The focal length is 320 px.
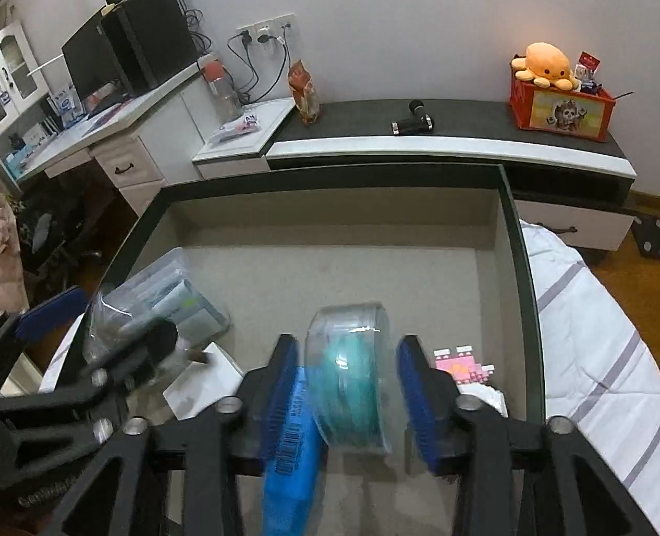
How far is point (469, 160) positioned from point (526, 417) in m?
0.812

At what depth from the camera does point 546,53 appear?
592mm

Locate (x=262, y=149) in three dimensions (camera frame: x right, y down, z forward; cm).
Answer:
(-21.7, -37.4, 96.0)

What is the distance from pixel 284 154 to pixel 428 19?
26.10 inches

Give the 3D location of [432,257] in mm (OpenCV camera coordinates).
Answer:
(70, -7, 213)

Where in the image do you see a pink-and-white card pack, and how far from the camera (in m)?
[462,366], 0.142 m

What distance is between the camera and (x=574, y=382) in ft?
0.445

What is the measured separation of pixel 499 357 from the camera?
154 mm

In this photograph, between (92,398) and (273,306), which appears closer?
(92,398)

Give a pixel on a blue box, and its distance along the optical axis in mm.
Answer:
[290, 481], 122 mm

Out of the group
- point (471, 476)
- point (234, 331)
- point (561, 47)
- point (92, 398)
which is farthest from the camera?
point (561, 47)

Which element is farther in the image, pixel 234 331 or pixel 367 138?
pixel 367 138

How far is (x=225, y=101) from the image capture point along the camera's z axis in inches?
42.84

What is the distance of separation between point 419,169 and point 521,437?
0.564ft

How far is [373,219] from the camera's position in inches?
9.22

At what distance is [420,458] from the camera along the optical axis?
0.139 m

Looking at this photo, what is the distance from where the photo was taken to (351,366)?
12.2cm

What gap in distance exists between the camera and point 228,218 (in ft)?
0.879

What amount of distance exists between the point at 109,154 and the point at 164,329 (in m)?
1.103
